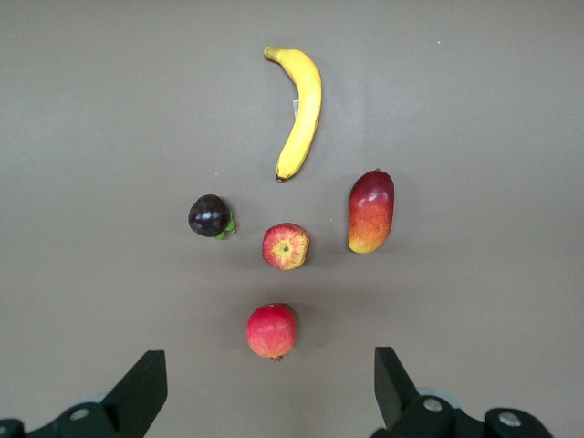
Q: The apple seen at [286, 246]: still ahead of the fingertips after they advance 830 millimetres in the direction they face? Answer yes or no.
A: No
